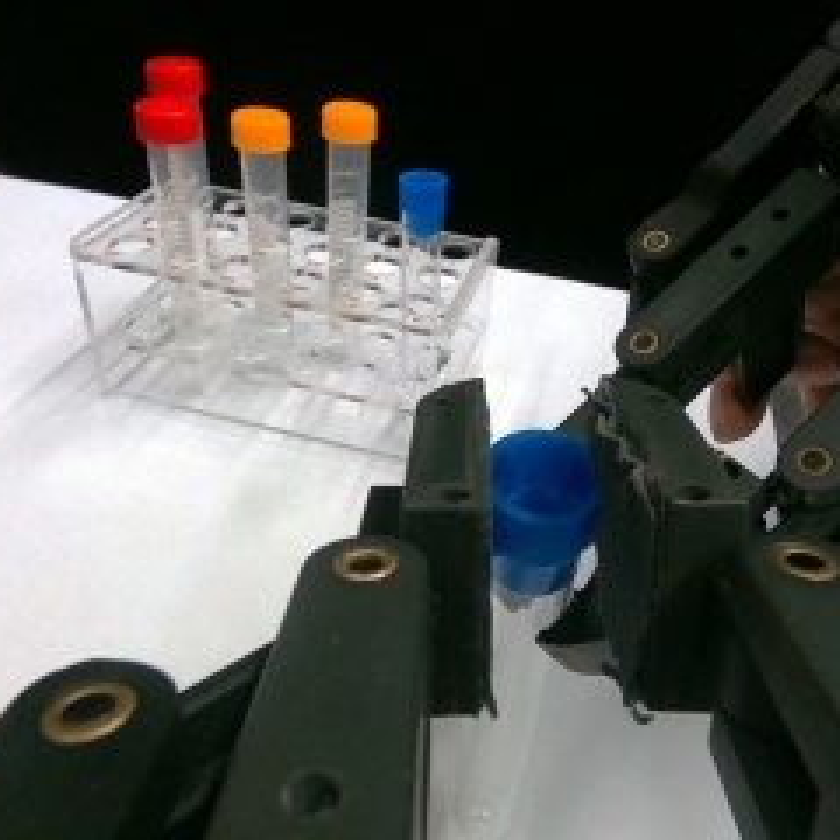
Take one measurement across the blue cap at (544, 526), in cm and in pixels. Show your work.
True size ≈ 2.1 cm
Edge pixels: (544, 432), (544, 593)
Size in the image = 593 - 432 = 161 px
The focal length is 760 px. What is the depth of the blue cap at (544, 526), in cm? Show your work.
Distance = focal length · true size / size in the image = 760 · 2.1 / 161 = 9.9 cm
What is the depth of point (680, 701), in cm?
8.1
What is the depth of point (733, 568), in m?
0.07
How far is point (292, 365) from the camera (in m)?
0.34
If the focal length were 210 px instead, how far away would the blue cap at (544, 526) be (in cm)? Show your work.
Distance = focal length · true size / size in the image = 210 · 2.1 / 161 = 2.7 cm
